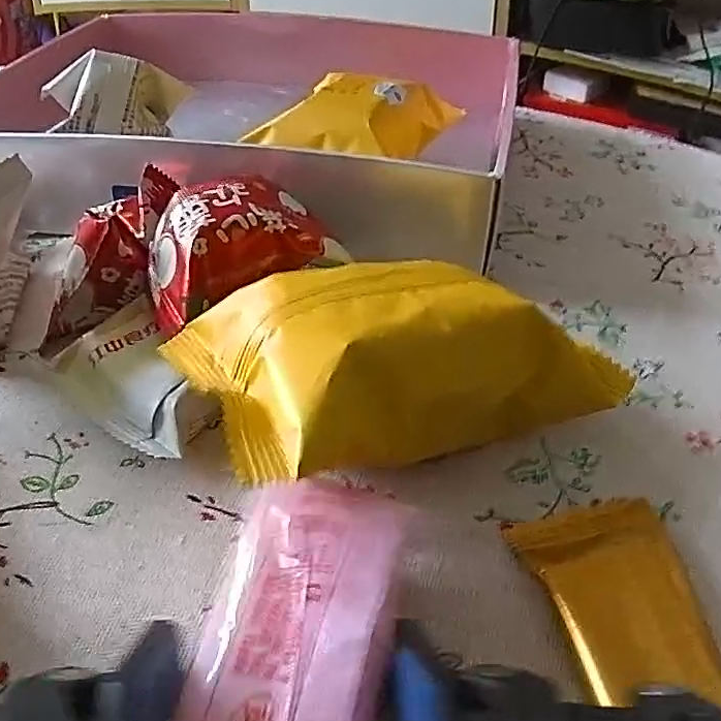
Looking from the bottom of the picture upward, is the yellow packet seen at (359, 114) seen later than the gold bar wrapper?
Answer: yes
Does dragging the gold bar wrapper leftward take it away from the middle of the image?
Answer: no
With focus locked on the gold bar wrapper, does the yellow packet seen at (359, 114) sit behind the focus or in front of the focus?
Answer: behind the focus
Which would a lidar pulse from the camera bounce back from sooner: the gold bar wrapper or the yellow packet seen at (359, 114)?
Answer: the gold bar wrapper
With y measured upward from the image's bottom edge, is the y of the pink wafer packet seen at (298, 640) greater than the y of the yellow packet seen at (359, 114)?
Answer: no
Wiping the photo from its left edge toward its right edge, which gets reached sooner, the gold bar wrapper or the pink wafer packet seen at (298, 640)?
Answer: the pink wafer packet
